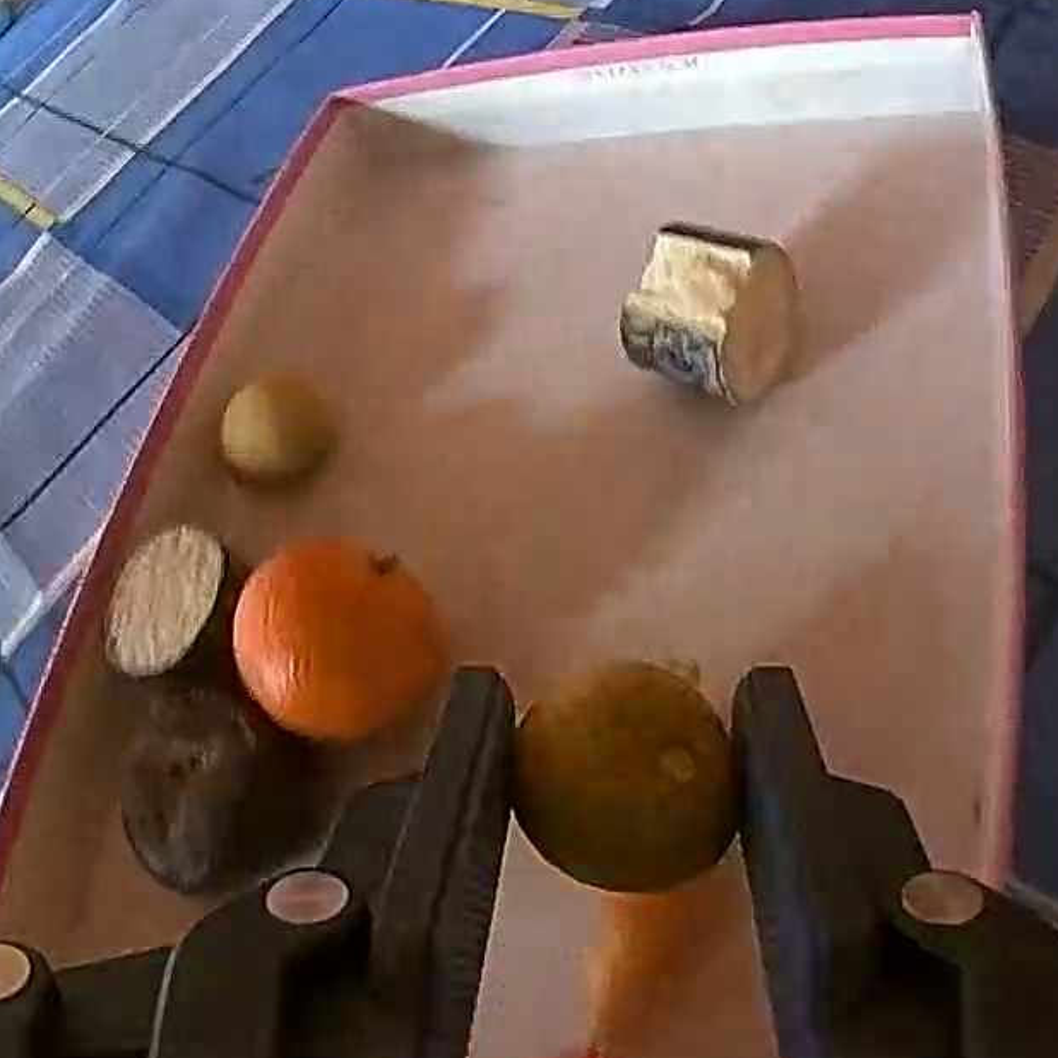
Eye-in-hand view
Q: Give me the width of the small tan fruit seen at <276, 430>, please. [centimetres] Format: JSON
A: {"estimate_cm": 2.7}
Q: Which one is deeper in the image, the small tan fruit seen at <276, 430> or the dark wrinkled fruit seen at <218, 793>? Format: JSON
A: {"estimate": "small tan fruit"}
